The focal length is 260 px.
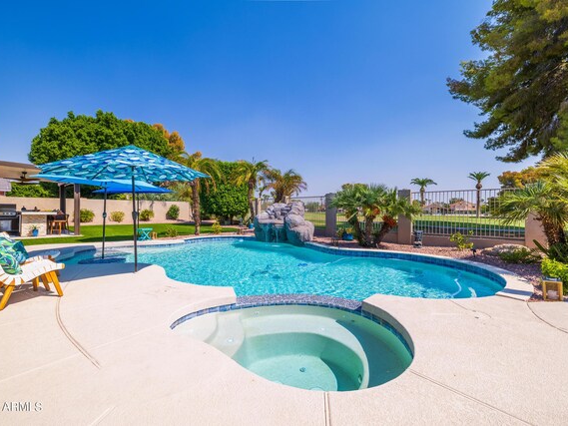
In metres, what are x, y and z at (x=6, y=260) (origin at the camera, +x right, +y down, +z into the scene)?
(-4.27, 0.74, 4.11)

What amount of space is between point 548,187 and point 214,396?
8095 mm

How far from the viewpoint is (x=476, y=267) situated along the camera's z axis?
23.6 ft

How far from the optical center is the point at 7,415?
191 centimetres

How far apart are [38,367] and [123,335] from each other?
0.73 meters

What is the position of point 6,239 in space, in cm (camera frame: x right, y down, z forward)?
(-489, 48, 471)

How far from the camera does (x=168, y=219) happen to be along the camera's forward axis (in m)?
26.1

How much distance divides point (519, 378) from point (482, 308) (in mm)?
2004

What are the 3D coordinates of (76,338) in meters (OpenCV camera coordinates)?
(-2.35, 1.43, 3.00)

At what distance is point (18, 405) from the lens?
2002mm

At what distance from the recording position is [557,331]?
10.2ft

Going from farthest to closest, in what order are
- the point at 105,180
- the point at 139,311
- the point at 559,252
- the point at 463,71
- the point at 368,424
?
the point at 463,71 > the point at 105,180 > the point at 559,252 > the point at 139,311 > the point at 368,424

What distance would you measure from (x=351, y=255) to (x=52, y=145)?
26.4 m

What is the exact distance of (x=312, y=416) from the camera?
1854mm

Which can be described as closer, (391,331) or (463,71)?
(391,331)

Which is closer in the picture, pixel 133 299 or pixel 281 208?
pixel 133 299

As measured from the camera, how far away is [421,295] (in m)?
5.95

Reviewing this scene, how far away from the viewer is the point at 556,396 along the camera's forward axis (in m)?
2.01

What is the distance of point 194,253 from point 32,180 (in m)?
10.2

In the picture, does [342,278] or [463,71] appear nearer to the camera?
[342,278]

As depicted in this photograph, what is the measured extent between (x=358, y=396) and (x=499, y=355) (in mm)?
1708

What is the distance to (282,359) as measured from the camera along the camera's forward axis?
3.49 meters

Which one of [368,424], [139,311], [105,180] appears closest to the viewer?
[368,424]
